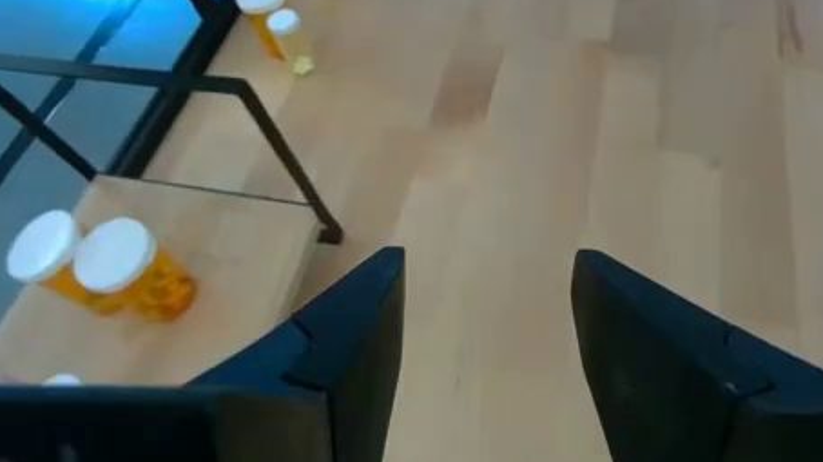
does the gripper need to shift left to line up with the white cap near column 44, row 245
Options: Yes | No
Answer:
Yes
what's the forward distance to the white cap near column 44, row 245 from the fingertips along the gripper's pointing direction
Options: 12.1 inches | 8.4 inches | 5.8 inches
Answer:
8.4 inches
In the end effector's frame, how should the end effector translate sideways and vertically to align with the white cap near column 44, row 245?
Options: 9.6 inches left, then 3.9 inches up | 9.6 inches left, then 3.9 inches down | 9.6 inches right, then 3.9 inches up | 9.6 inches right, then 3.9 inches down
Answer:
9.6 inches left, then 3.9 inches down
